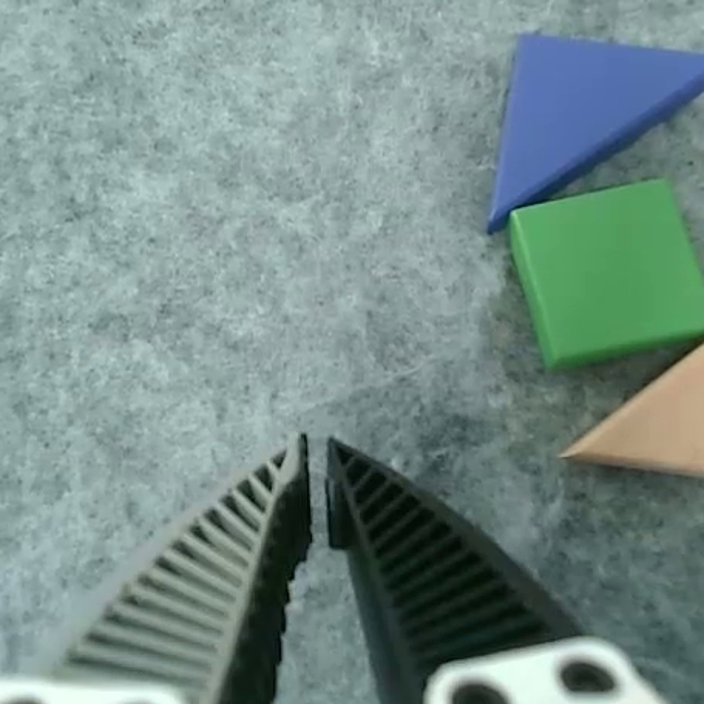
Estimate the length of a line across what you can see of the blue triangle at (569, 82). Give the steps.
Physical span: about 3.3 cm
Edges: (538, 34), (614, 152)
Span in pixels = sqrt((614 - 538)^2 + (152 - 34)^2) = 140 px
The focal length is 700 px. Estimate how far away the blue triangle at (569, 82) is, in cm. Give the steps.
Distance from the camera = focal length * physical span / span in pixels = 700 * 3.3 / 140 = 16.5 cm
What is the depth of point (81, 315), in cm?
16.0
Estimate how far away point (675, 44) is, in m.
0.168
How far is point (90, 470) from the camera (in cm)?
15.2
